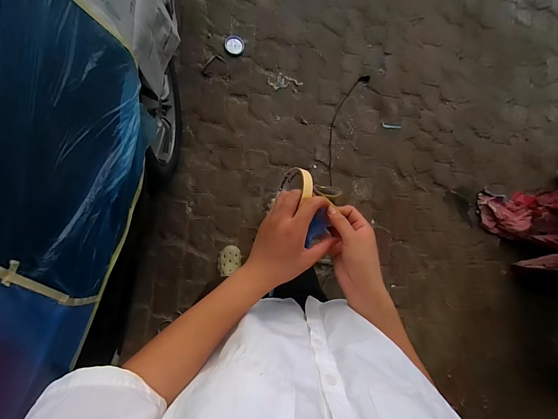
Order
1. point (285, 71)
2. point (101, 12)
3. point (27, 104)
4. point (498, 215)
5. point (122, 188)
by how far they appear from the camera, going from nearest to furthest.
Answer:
point (27, 104), point (101, 12), point (122, 188), point (285, 71), point (498, 215)

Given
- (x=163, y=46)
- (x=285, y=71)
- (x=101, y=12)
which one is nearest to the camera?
(x=101, y=12)

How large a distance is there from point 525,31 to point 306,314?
6.679 ft

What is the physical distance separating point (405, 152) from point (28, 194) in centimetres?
155.4

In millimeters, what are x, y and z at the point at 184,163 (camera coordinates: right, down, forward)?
(-449, -220, 1326)

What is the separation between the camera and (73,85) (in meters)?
0.519

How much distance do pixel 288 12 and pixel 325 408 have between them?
5.468 ft

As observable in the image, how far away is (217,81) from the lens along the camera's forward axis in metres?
1.379

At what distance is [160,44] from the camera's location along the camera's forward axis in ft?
2.730

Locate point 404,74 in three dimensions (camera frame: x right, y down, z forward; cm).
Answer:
(71.7, -76.8, 158.5)

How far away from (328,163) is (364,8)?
3.001 ft

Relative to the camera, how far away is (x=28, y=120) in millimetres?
450

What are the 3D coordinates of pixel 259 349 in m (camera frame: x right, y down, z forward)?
(-0.019, 0.140, 0.277)

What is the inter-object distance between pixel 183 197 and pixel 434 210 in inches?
53.47

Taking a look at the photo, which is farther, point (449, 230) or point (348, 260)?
point (449, 230)

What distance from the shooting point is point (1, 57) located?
0.405 m

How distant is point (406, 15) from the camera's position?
5.099ft

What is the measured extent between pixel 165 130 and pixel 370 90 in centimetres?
108.2

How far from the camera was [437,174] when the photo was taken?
1525mm

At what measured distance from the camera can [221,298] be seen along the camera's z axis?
14.40 inches

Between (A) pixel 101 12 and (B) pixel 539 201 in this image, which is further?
(B) pixel 539 201

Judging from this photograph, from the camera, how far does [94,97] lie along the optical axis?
0.562 m
